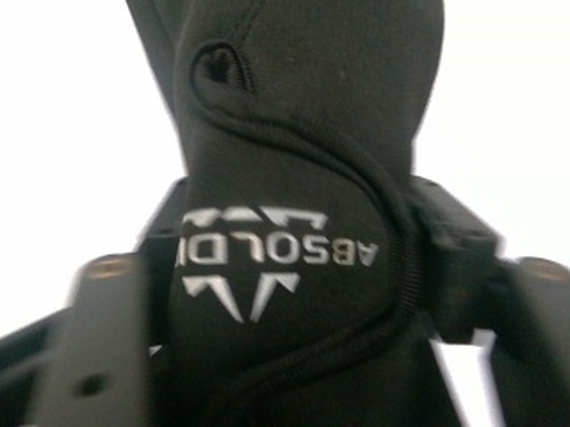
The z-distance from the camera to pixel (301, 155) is 76 mm.
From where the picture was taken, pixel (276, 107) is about 75 mm away.
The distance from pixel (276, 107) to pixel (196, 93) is 17 mm.
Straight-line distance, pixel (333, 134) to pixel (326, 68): 13 mm.
